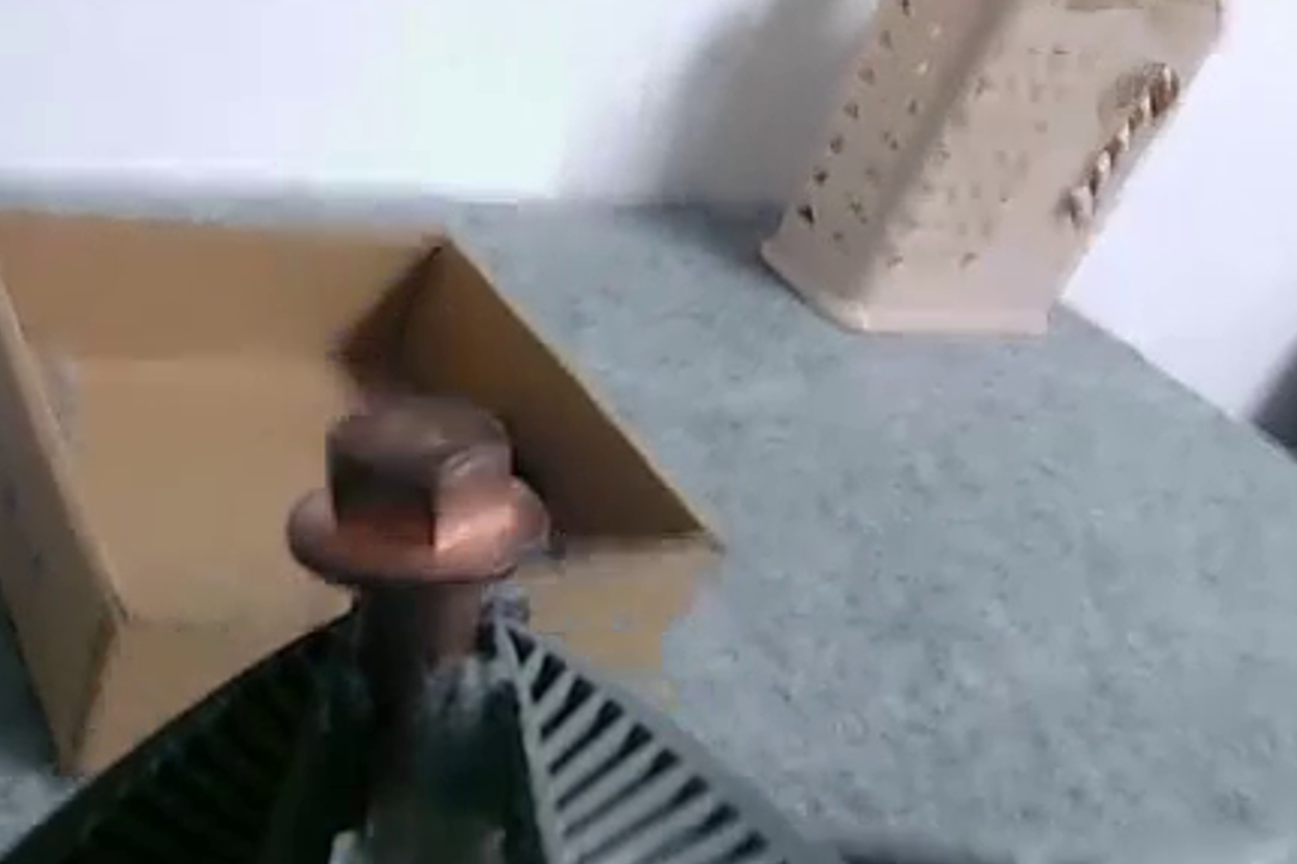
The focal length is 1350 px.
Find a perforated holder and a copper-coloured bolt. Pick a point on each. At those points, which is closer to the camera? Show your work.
Perforated holder: at (997, 94), depth ≈ 52.8 cm
Copper-coloured bolt: at (416, 513), depth ≈ 10.7 cm
Depths: 10.7 < 52.8
Answer: copper-coloured bolt
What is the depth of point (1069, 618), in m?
0.446
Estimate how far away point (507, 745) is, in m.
0.109
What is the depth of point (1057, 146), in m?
0.554
